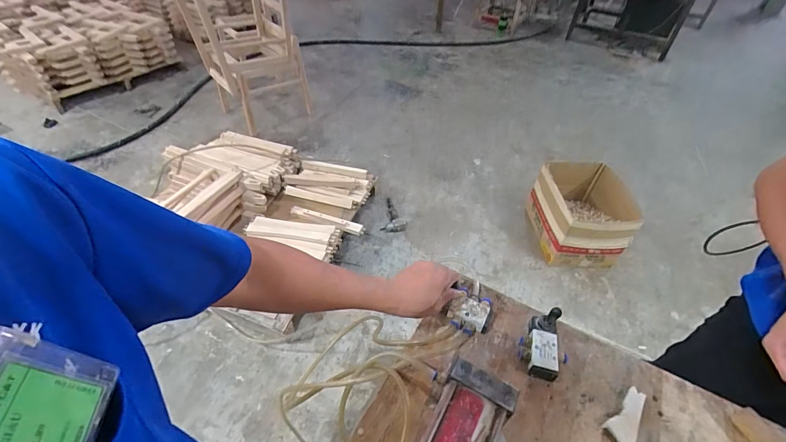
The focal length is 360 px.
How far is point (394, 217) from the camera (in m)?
1.942
